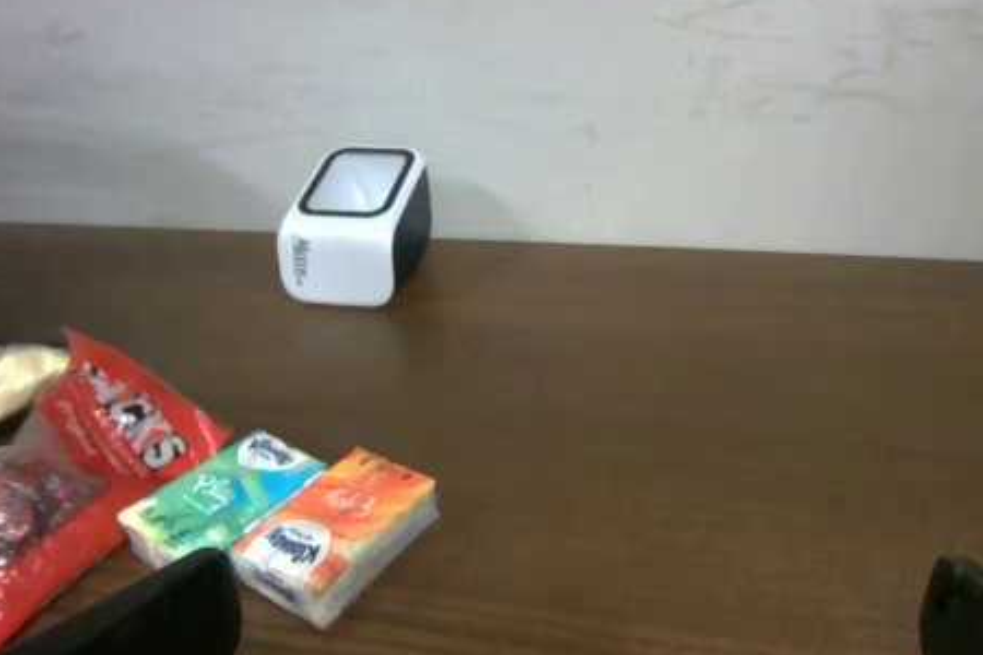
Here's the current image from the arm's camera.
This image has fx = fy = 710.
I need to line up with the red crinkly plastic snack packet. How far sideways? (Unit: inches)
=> Left by 9.2 inches
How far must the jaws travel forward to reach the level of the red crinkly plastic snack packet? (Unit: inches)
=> 6.0 inches
